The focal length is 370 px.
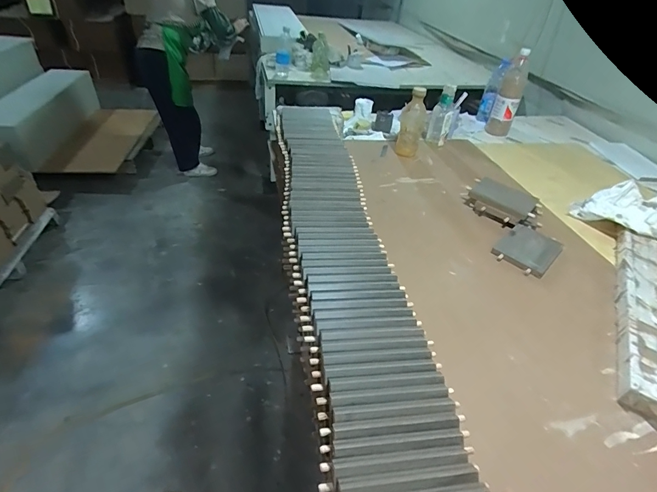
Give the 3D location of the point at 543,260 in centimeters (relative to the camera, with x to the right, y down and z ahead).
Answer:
(48.9, 3.4, 85.0)

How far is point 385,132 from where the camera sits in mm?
1383

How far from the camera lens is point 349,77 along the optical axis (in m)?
2.059

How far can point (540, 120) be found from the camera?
175.2 cm

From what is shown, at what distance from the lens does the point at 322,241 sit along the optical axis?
0.714 metres

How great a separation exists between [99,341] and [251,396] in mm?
812

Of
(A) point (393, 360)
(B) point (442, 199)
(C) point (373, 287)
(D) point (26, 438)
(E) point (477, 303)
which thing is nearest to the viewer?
(A) point (393, 360)

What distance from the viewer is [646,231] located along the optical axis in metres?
0.926

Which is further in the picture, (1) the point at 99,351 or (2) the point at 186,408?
(1) the point at 99,351

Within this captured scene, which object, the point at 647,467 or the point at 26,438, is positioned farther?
the point at 26,438

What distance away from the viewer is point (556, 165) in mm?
1338

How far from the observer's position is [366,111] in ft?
4.844

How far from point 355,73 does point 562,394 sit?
75.27 inches

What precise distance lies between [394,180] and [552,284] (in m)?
0.501

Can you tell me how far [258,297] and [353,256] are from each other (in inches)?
53.32

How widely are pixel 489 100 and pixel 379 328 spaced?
140.2 centimetres

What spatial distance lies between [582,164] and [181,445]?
71.55 inches

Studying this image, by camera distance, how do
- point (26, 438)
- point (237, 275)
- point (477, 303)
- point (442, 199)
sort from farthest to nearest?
1. point (237, 275)
2. point (26, 438)
3. point (442, 199)
4. point (477, 303)

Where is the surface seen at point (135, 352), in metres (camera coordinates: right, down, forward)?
(-0.881, 0.488, 1.706)

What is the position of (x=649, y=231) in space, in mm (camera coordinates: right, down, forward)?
(793, -37, 926)

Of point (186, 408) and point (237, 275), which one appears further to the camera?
point (237, 275)

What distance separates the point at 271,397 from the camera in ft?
4.960

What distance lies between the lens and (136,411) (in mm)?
1449
